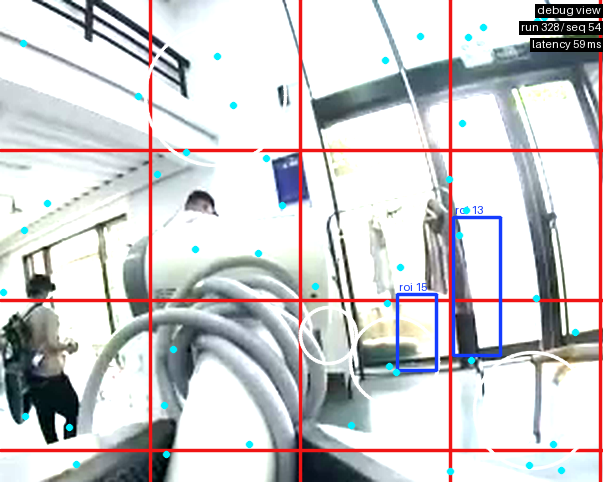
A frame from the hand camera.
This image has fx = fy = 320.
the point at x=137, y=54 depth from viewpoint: 2.58 metres
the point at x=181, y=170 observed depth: 3.19 metres
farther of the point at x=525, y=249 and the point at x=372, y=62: the point at x=372, y=62
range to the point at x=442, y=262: 2.38 metres
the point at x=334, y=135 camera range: 2.98 metres
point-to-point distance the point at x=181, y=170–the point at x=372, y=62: 2.17 metres
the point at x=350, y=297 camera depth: 2.81 metres
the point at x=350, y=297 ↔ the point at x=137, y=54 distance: 3.01 metres
